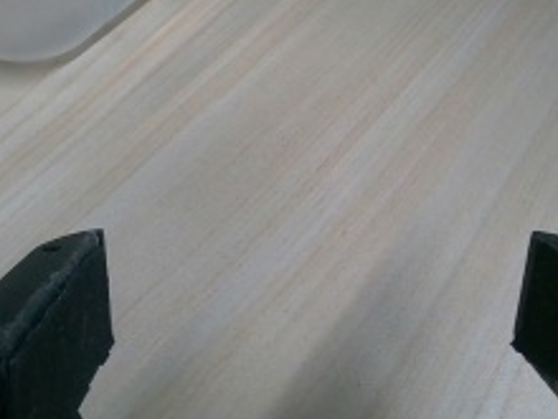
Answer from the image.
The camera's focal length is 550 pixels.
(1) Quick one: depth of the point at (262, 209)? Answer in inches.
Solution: 5.8 inches.
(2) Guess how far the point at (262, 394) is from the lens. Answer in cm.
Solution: 12.4 centimeters.
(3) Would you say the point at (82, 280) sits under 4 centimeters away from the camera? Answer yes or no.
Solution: No.
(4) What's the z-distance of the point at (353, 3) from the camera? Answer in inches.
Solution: 7.5 inches.
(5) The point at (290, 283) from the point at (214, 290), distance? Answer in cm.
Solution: 1.9 centimeters.
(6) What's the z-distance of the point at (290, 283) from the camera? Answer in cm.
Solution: 13.8 centimeters.
